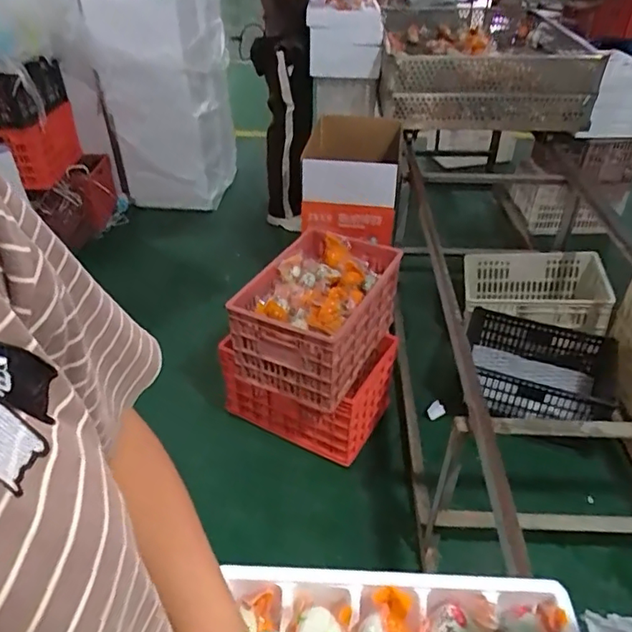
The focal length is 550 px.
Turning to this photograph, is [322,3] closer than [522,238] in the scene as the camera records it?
Yes

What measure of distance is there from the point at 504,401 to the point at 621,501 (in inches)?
15.81

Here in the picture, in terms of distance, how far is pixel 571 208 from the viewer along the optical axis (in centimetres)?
255.6

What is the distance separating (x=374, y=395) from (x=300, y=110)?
4.880 feet

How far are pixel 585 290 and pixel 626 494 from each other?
33.84 inches

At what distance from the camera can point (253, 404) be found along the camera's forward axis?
1699 millimetres

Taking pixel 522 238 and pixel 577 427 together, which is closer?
pixel 577 427

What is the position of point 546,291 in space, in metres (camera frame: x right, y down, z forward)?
(0.929, -0.100, 2.206)

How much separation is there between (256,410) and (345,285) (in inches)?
19.11

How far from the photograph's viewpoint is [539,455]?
5.358 ft

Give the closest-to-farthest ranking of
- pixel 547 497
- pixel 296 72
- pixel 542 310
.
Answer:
pixel 547 497 < pixel 542 310 < pixel 296 72

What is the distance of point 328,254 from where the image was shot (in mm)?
1720

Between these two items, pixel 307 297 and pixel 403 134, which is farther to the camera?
pixel 403 134

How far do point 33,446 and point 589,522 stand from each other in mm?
1398

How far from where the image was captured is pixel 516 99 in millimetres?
2232

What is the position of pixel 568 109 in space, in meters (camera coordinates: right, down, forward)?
(1.020, -0.834, 2.208)

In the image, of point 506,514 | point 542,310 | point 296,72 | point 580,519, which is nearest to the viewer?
point 506,514

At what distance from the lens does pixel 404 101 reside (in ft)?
6.936

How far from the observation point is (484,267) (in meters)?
2.140

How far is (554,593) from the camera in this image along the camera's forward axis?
45.2cm

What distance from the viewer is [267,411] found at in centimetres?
168.1

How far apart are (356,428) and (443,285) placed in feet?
1.588

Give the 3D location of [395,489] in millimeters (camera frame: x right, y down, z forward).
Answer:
(235, 509, 1610)
